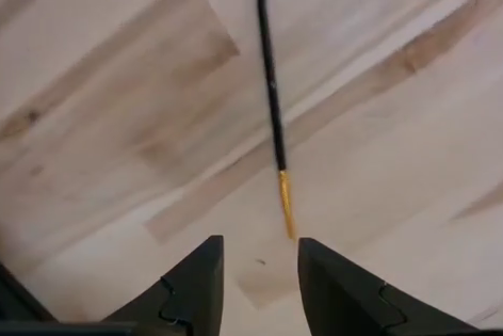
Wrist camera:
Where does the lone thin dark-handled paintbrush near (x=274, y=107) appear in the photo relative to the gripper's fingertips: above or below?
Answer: above
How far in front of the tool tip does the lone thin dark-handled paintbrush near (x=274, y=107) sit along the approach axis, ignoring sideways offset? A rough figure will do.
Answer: 10 cm
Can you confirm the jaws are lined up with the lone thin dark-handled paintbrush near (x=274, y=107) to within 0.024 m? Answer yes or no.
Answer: no
